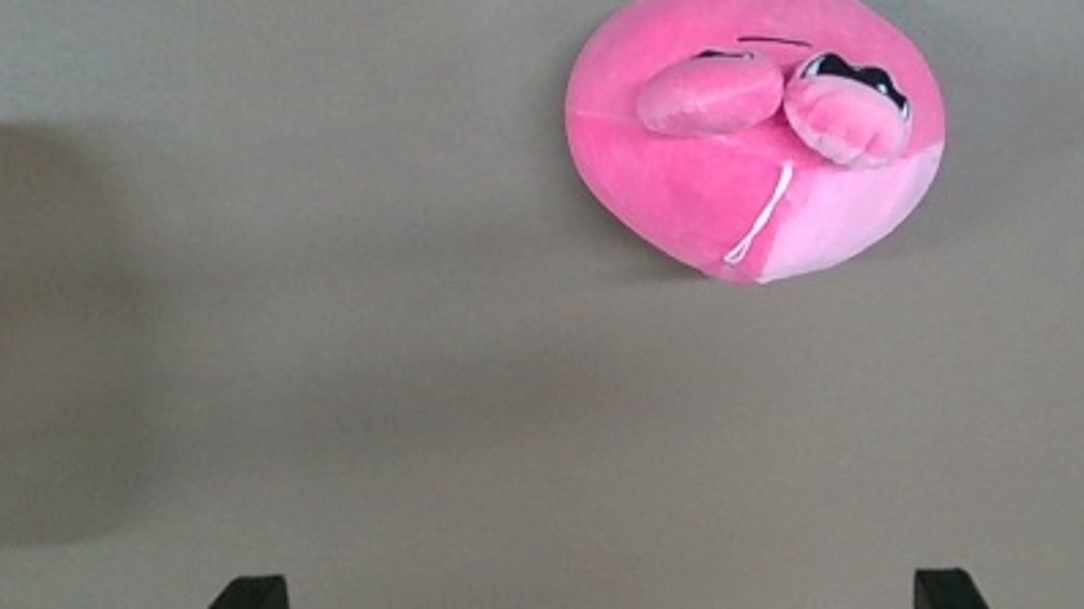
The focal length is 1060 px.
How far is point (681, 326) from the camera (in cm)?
62.7
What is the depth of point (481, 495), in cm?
64.1
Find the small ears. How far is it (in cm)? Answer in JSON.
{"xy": [708, 96], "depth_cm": 42.9}
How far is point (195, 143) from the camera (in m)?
0.614
